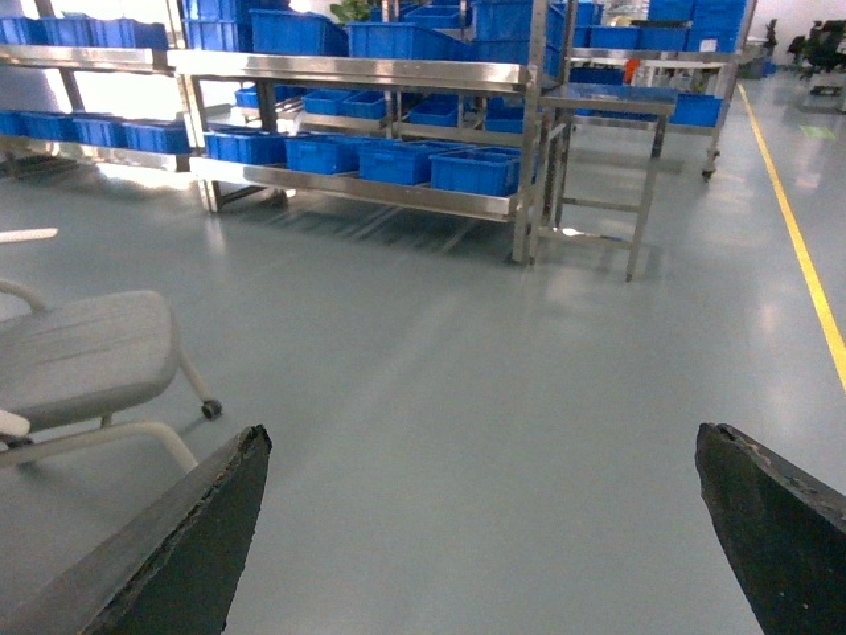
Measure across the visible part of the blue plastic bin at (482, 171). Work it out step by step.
Actual size: about 40.5 cm
Edge pixels: (432, 171), (518, 171)
Size in pixels = 518 - 432 = 86 px
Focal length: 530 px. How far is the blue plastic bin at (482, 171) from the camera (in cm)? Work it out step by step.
Depth = focal length * actual size / size in pixels = 530 * 40.5 / 86 = 249.6 cm
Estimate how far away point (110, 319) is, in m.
1.263
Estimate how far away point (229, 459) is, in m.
0.086
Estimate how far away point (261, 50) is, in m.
2.466
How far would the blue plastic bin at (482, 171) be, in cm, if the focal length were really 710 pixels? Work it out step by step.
Depth = focal length * actual size / size in pixels = 710 * 40.5 / 86 = 334.4 cm
